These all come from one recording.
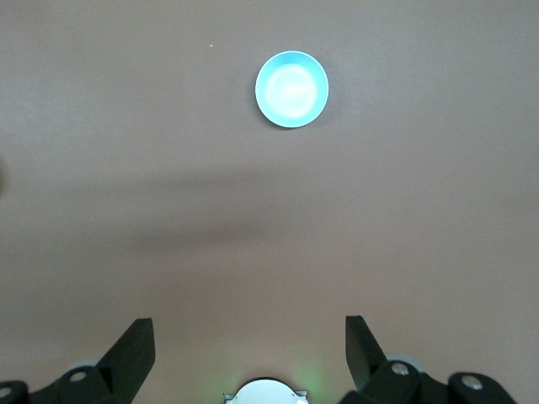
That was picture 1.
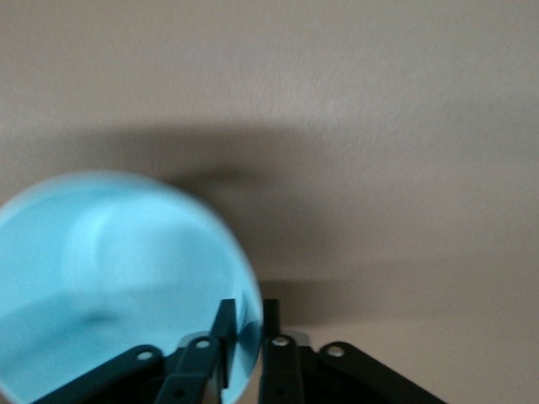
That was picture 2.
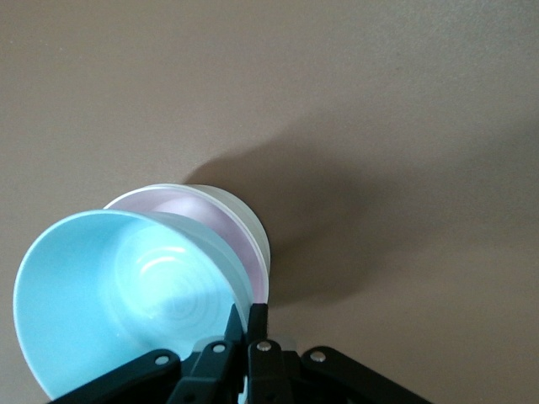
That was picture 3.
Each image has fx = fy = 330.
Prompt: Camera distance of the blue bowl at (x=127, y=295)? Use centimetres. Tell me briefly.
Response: The blue bowl at (x=127, y=295) sits about 20.6cm away.

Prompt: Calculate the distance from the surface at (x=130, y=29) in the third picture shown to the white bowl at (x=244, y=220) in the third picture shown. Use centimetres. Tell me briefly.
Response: Close to 14.7cm.

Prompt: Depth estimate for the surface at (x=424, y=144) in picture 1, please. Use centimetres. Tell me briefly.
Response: 58.5cm from the camera.

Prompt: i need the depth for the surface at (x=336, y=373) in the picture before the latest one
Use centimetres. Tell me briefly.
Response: I'd say 10.4cm.

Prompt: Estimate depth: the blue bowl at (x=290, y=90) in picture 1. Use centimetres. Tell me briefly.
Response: Maybe 56.7cm.

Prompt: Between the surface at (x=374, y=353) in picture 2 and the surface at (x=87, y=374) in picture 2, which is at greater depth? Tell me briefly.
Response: The surface at (x=374, y=353) in picture 2 is further away.

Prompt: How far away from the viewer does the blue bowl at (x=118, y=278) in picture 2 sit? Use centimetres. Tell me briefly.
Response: 16.7cm.

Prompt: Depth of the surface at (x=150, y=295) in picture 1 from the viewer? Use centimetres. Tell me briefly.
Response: Roughly 66.1cm.

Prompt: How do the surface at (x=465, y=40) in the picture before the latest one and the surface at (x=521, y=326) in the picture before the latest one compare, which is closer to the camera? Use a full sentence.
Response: I'd say the surface at (x=465, y=40) in the picture before the latest one.

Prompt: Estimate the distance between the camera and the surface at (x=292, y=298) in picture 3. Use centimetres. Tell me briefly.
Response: 23.7cm.

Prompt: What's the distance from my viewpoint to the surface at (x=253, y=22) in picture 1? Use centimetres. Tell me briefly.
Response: Depth: 54.4cm.

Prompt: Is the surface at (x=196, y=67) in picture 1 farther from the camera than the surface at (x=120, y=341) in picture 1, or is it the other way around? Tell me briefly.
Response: The farther one is the surface at (x=196, y=67) in picture 1.

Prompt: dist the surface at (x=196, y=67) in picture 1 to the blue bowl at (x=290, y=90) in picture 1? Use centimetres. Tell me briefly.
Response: About 16.9cm, straight-line.

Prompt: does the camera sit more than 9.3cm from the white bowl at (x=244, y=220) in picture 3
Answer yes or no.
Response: Yes

